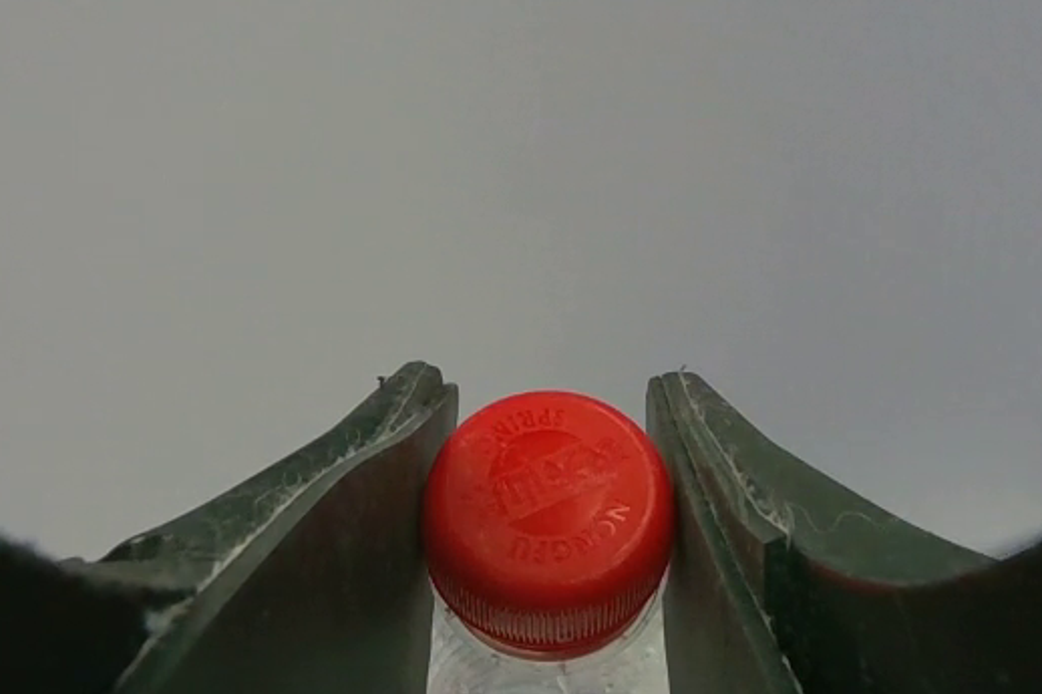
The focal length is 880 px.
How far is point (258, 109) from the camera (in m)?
0.480
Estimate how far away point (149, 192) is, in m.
0.493
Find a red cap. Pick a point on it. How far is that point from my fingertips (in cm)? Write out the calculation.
Where the fingertips would meet: pixel (549, 385), depth ≈ 14.9 cm
Red cap: pixel (546, 489), depth ≈ 10.8 cm
Forward = object depth - fingertip depth = 10.8 - 14.9 = -4.1 cm
Right of the fingertips ≈ 0.0 cm
Down from the fingertips ≈ 0.8 cm
Total distance = √(forward² + right² + down²) = √((-4.1)² + 0.0² + 0.8²) = 4.2 cm
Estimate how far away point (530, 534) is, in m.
0.105
